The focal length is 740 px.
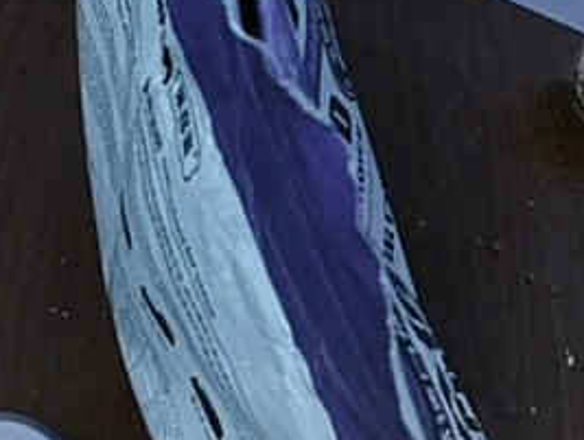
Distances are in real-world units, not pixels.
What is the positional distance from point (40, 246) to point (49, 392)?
0.08m

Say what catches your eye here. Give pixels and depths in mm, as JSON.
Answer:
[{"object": "bag", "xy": [259, 255], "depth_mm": 125}]

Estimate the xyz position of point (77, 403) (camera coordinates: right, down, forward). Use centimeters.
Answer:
(-10.6, 9.0, 34.7)

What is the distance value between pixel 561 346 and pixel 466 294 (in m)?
0.08

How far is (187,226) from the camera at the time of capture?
14.2 cm

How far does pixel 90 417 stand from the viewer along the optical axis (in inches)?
13.66

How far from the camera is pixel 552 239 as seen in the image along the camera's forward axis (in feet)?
1.75

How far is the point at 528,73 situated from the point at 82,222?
0.42m

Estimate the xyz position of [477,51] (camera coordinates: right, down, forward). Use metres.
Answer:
(0.157, -0.143, 0.604)

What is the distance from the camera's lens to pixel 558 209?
0.55 m

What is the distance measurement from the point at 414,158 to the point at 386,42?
0.349 ft

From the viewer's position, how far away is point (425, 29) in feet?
1.94

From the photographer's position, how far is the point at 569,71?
0.65 m

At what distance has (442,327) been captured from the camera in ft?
1.49

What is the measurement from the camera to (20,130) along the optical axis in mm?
403
